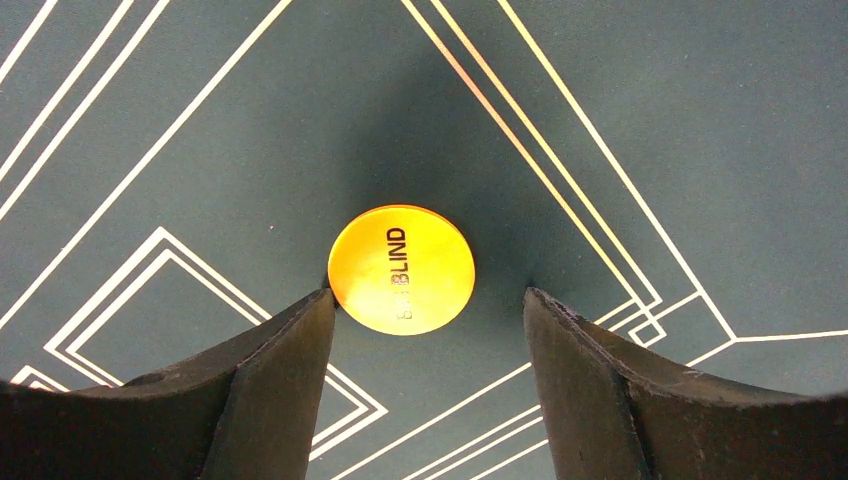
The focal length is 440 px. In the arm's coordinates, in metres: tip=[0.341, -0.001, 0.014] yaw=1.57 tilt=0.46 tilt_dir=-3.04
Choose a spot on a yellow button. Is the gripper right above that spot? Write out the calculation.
Yellow button: at (401, 262)
Going straight down, the gripper lands at: (426, 322)
Gap right in the image ≈ -0.008 m
Gap up in the image ≈ 0.022 m
Image right, in the arm's axes = (cos(yaw), sin(yaw)) = (cos(1.57), sin(1.57)) = (0.001, 1.000)
Image up, in the arm's axes = (-sin(yaw), cos(yaw)) = (-1.000, 0.001)
Move = gap right × image right + gap up × image up = -0.008 × (0.001, 1.000) + 0.022 × (-1.000, 0.001) = (-0.022, -0.008) m
Goal = tip + move = (0.341, -0.001) + (-0.022, -0.008) = (0.319, -0.009) m
Distance to move = √((-0.022)² + (-0.008)²) = 0.023 m
Lined up (within 0.02 m)? 0.023 ≥ 0.02, so no
